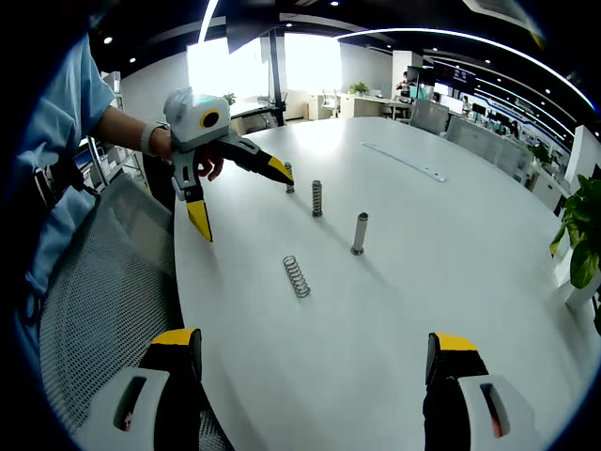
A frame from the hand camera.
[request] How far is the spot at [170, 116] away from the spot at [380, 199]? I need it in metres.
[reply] 0.36m
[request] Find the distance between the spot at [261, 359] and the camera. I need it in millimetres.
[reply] 161mm
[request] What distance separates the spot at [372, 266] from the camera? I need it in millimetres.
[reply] 237mm
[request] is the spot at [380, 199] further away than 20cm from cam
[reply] Yep
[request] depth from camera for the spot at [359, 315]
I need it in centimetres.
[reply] 19cm
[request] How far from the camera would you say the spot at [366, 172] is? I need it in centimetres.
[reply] 43cm
